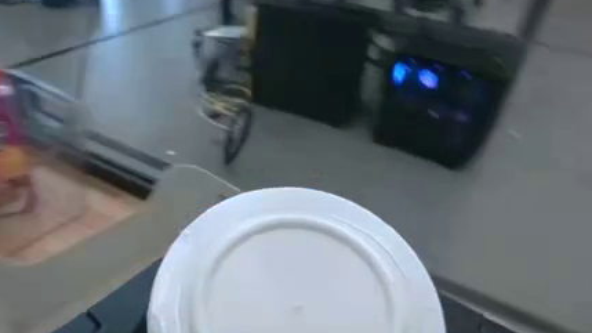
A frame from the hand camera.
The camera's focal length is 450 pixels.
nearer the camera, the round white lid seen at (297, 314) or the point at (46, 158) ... The round white lid seen at (297, 314).
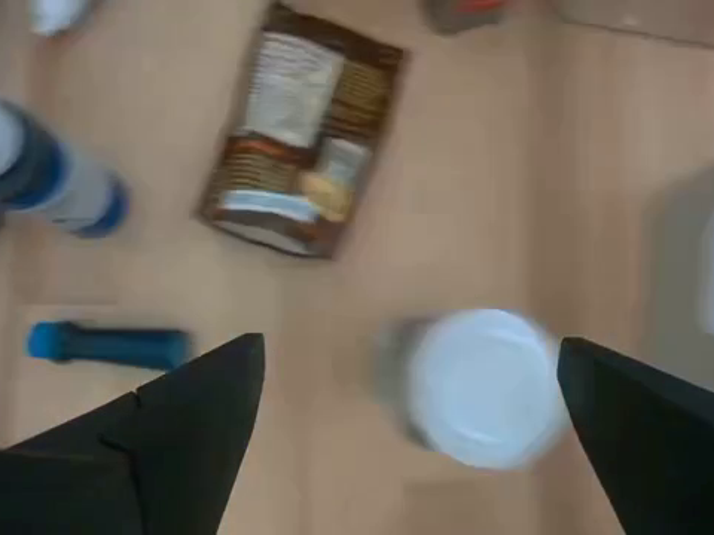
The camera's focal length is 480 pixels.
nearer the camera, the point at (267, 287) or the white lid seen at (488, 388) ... The white lid seen at (488, 388).
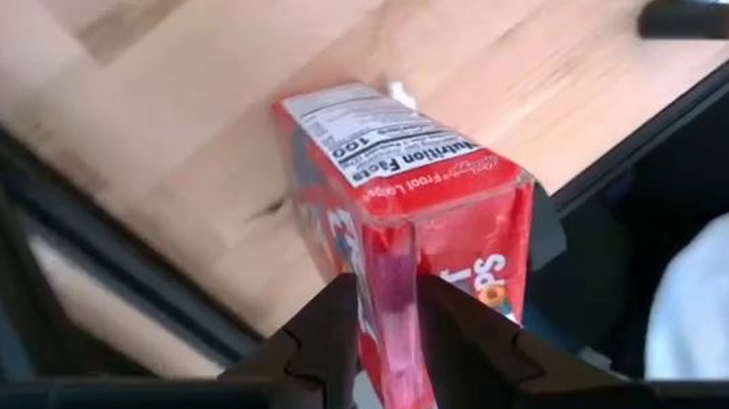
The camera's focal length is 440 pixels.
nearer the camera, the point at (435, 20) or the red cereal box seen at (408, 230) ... The red cereal box seen at (408, 230).
